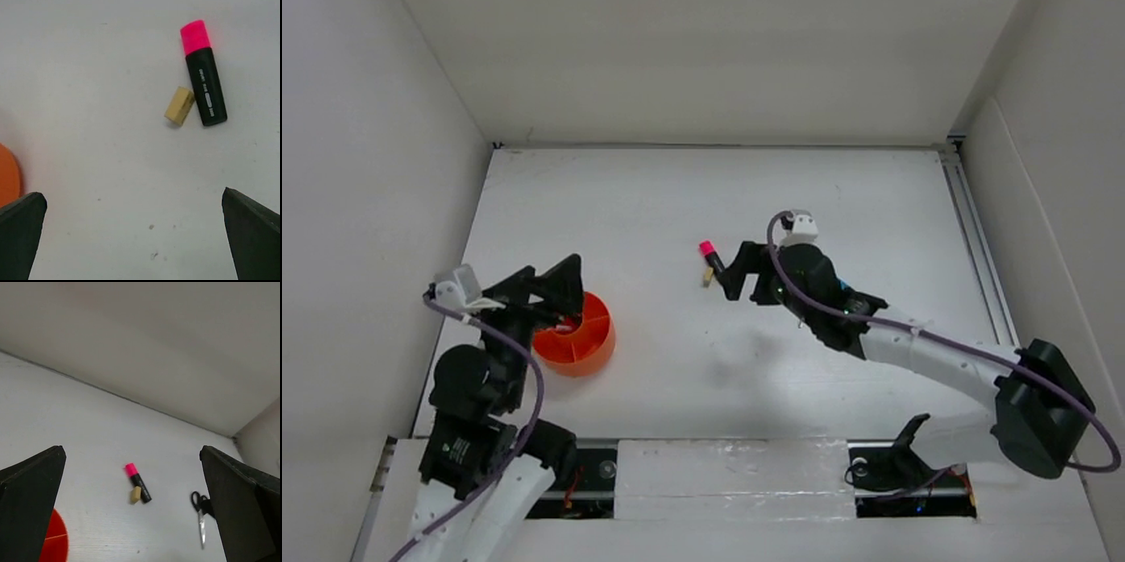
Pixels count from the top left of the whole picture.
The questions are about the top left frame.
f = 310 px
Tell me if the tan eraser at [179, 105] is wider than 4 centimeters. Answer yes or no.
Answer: no
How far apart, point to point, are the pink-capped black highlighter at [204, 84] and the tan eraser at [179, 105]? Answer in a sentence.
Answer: From the pink-capped black highlighter at [204, 84] to the tan eraser at [179, 105] it is 3.0 centimeters.
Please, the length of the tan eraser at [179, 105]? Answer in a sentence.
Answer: The object referred to as the tan eraser at [179, 105] is roughly 3.5 centimeters long.
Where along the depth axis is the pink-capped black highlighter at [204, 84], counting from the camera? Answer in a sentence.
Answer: As far as I can tell, the pink-capped black highlighter at [204, 84] is 29.1 centimeters from the camera.
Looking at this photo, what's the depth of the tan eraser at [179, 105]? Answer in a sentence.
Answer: The tan eraser at [179, 105] lies at roughly 29.3 centimeters from the camera.
